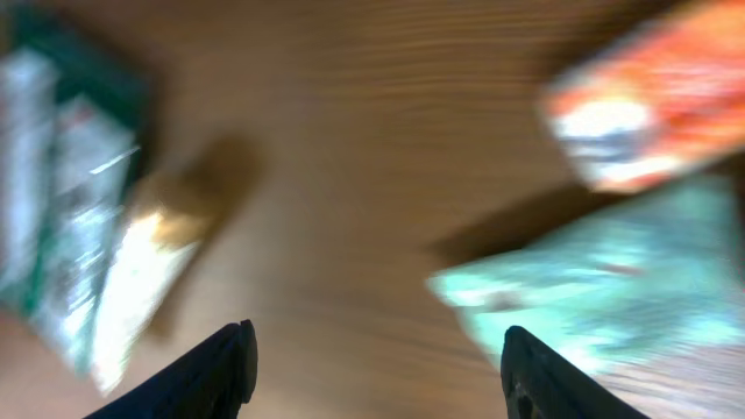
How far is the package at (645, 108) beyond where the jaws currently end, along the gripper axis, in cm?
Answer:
9.2 centimeters
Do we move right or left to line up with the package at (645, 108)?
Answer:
right
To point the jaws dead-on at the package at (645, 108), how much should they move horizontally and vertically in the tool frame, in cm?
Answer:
11.7 centimeters right, then 4.3 centimeters up
